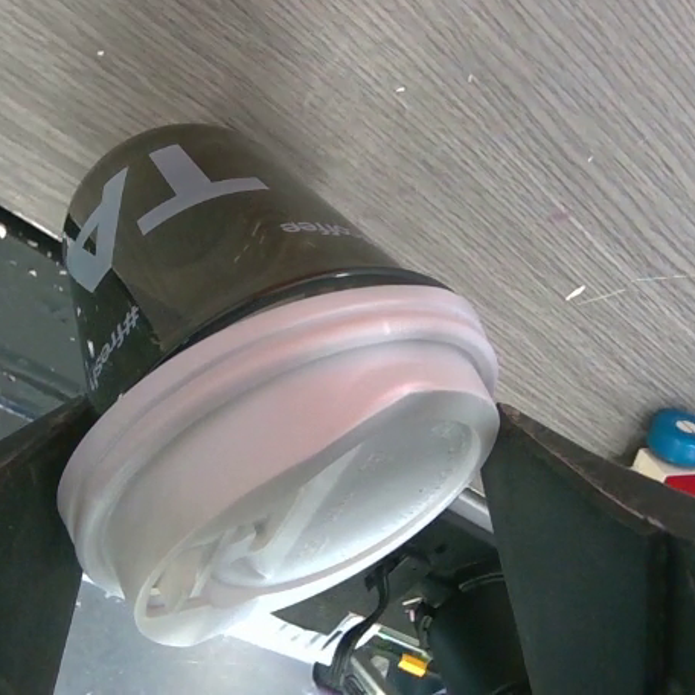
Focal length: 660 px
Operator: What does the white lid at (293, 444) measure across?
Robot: 7.9 centimeters wide.
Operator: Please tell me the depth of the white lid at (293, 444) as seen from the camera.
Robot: Close to 9.4 centimeters.
